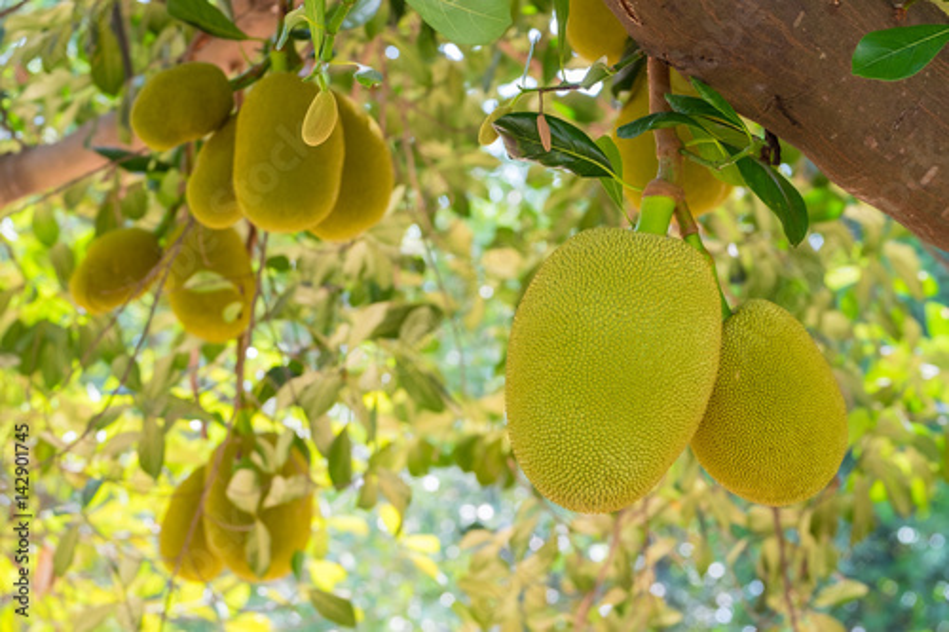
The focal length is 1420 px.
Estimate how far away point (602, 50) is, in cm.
190.1
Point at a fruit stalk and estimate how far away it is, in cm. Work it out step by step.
Location: (674, 167)
Endpoints: (648, 59), (724, 319)
Size in pixels = √((724 - 648)² + (319 - 59)²) = 271 px
Physical size ≈ 30.0 cm
Depth = focal length × physical size / size in pixels = 1420 × 30.0 / 271 = 157.2 cm
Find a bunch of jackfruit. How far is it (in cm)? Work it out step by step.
Location: (661, 378)
Endpoints: (513, 333), (843, 439)
Size in pixels = √((843 - 513)² + (439 - 333)²) = 347 px
Physical size ≈ 34.9 cm
Depth = focal length × physical size / size in pixels = 1420 × 34.9 / 347 = 142.8 cm
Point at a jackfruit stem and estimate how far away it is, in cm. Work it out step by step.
Location: (714, 272)
Endpoints: (693, 234), (729, 316)
Size in pixels = √((729 - 693)² + (316 - 234)²) = 90 px
Physical size ≈ 9.9 cm
Depth = focal length × physical size / size in pixels = 1420 × 9.9 / 90 = 156.2 cm
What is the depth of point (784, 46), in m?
1.452
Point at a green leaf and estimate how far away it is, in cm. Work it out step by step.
Location: (560, 145)
Endpoints: (494, 122), (610, 167)
Size in pixels = √((610 - 494)² + (167 - 122)²) = 124 px
Physical size ≈ 13.6 cm
Depth = focal length × physical size / size in pixels = 1420 × 13.6 / 124 = 155.7 cm
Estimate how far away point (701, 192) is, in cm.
181.8
